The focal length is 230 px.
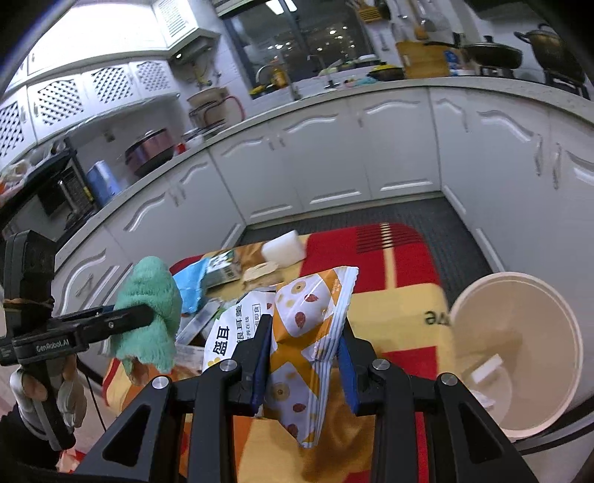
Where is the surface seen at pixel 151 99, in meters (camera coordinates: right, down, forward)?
(-0.957, -1.072, 0.960)

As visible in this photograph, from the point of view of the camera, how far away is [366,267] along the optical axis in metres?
0.31

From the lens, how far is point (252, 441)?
0.18 m

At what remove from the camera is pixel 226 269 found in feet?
1.21

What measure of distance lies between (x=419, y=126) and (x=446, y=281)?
0.85 metres

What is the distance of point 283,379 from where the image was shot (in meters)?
0.09

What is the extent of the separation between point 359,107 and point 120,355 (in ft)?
4.40

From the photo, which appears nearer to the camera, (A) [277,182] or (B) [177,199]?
(B) [177,199]

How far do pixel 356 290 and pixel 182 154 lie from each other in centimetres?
125.6

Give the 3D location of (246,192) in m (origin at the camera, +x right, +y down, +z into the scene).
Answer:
(-0.363, -0.492, 1.496)

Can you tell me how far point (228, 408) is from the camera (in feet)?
0.20

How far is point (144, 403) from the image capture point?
1.99 inches

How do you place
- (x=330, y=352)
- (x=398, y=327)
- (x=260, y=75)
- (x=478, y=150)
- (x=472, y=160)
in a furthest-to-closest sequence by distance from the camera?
(x=260, y=75)
(x=472, y=160)
(x=478, y=150)
(x=398, y=327)
(x=330, y=352)

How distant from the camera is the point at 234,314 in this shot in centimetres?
15.7

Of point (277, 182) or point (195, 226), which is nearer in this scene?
point (195, 226)

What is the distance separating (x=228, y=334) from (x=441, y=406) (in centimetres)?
13.7

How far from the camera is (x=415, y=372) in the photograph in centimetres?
18.0
